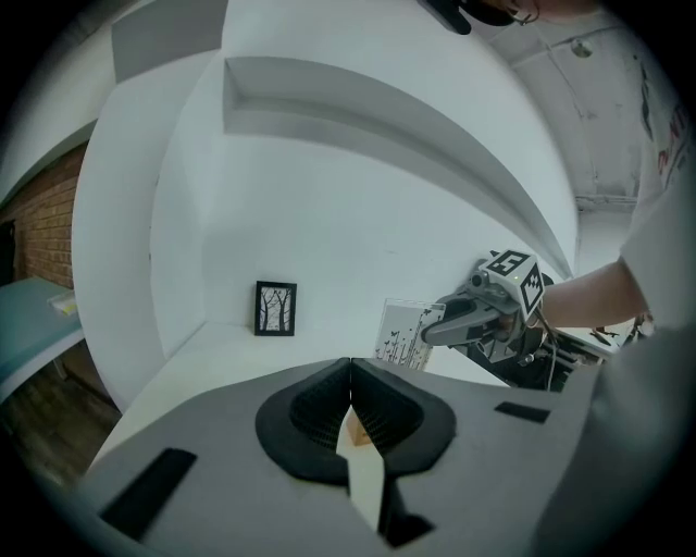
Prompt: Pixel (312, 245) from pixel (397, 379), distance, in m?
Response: Looks like 0.430 meters.

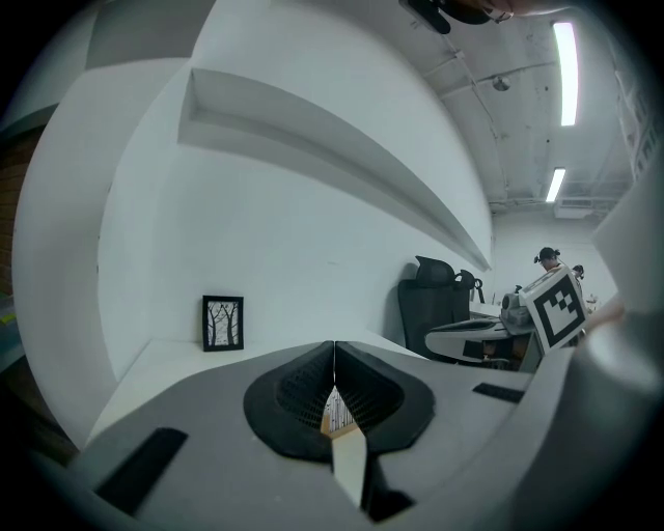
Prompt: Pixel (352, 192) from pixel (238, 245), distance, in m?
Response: Looks like 0.476 meters.

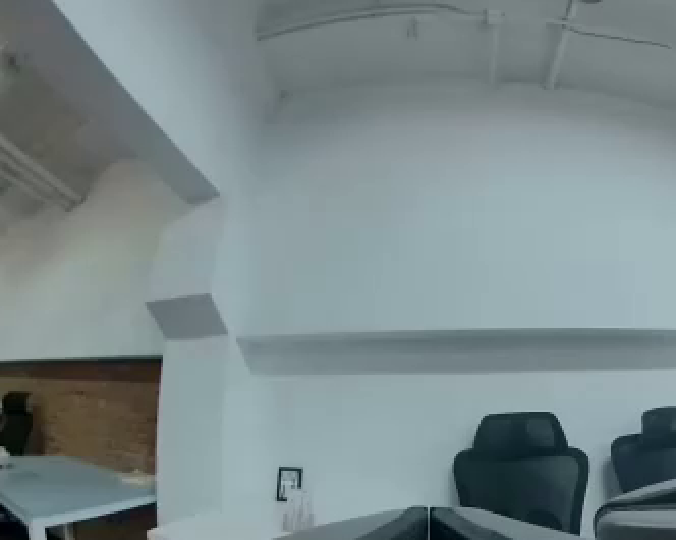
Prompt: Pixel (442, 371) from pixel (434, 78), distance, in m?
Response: Looks like 1.814 meters.

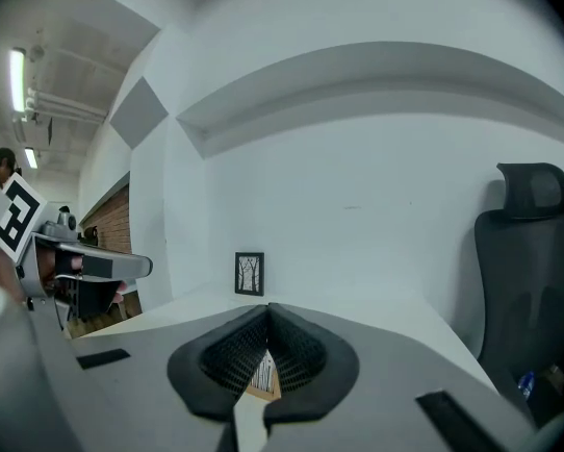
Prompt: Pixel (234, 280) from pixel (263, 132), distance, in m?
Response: Looks like 0.587 meters.

